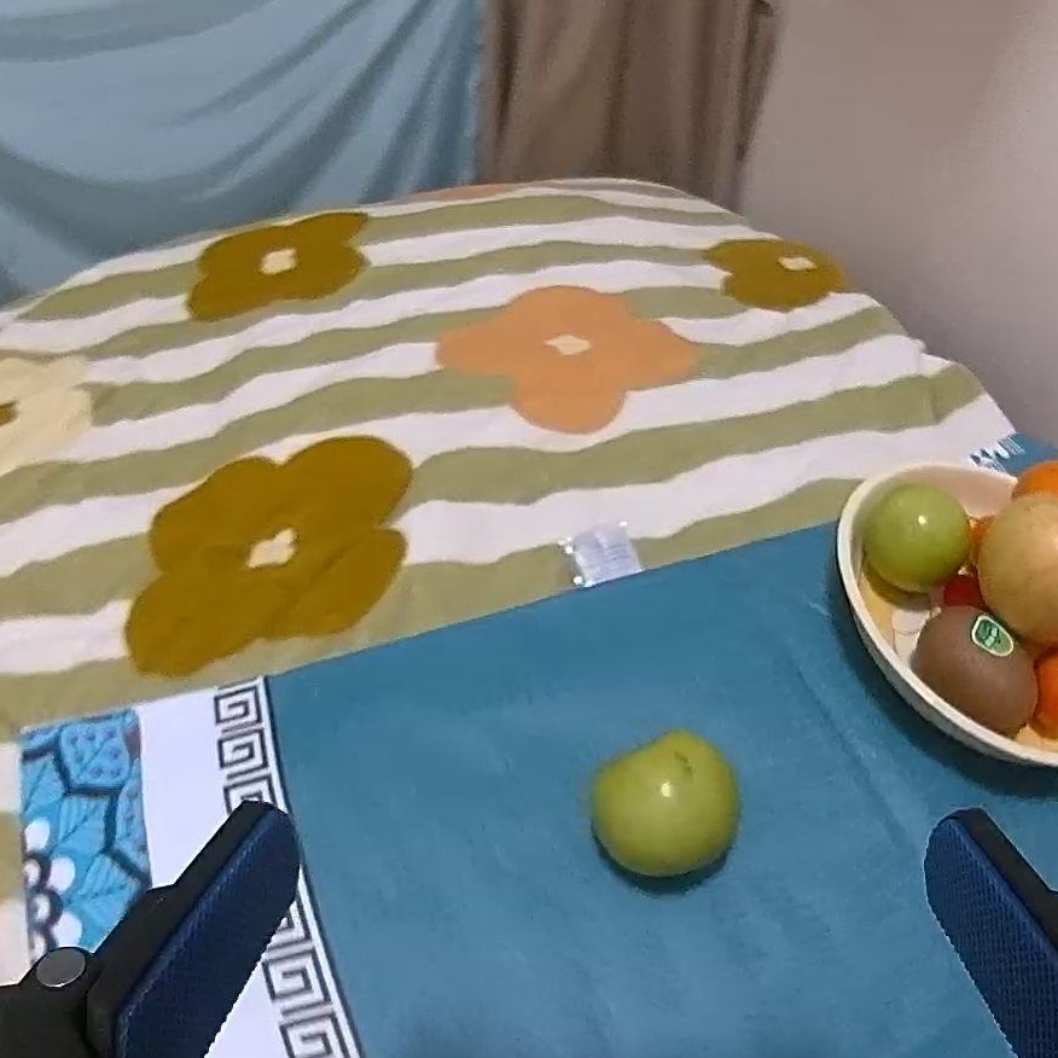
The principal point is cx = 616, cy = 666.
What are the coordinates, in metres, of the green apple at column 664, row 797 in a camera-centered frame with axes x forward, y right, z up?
(0.239, 0.017, -0.065)

